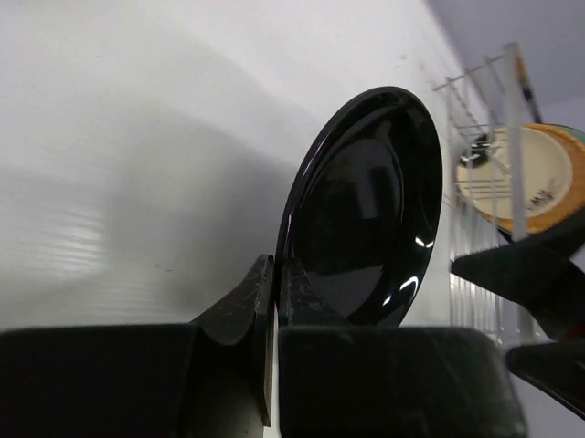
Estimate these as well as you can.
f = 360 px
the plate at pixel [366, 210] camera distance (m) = 0.200
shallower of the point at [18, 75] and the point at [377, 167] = point at [18, 75]
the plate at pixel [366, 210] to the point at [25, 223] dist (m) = 0.159
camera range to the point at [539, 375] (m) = 0.193
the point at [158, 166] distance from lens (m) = 0.187
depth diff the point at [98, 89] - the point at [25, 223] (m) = 0.026
